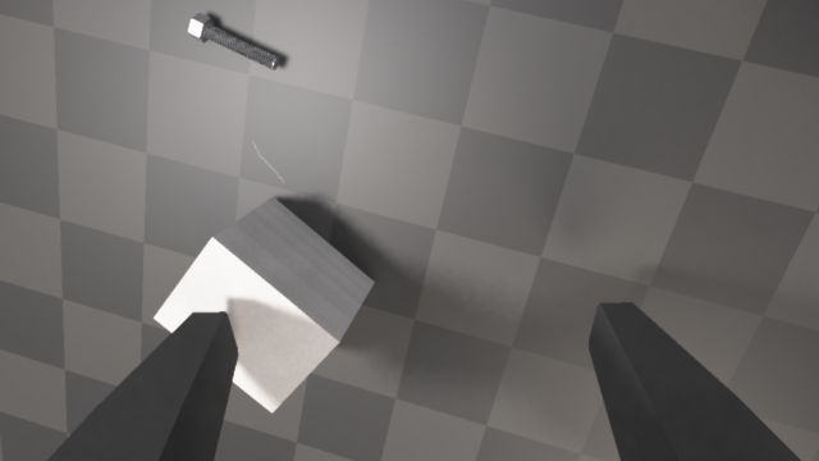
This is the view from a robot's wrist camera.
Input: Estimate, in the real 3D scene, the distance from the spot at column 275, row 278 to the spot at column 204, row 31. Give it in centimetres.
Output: 5 cm
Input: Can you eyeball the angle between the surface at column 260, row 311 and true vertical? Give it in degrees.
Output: 90°
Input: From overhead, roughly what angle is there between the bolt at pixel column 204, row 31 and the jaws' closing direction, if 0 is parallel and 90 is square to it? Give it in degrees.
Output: 25°
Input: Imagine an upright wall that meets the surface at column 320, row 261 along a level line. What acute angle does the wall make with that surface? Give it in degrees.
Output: 0°
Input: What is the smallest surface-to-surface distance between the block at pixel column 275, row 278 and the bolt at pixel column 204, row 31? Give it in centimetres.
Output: 3 cm
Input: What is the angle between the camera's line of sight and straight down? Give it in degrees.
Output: 23°
